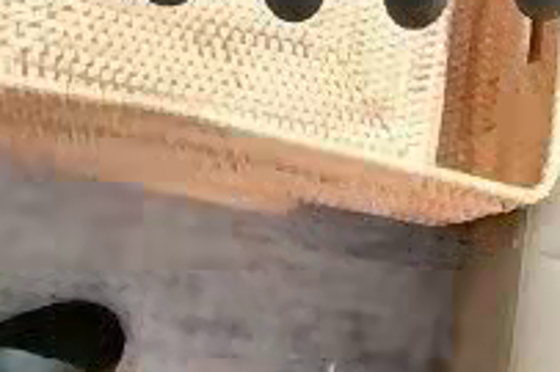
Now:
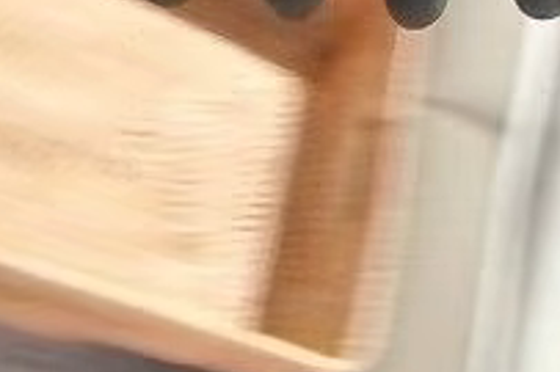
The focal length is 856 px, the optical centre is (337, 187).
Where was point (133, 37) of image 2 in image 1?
out of view
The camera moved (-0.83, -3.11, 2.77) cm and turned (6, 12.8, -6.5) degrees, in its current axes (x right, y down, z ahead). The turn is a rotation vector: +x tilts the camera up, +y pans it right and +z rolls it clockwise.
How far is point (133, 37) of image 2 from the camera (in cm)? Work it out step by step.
Same point in image 1: out of view, so can't triangulate
Depth by eye ≈ 55.2 cm
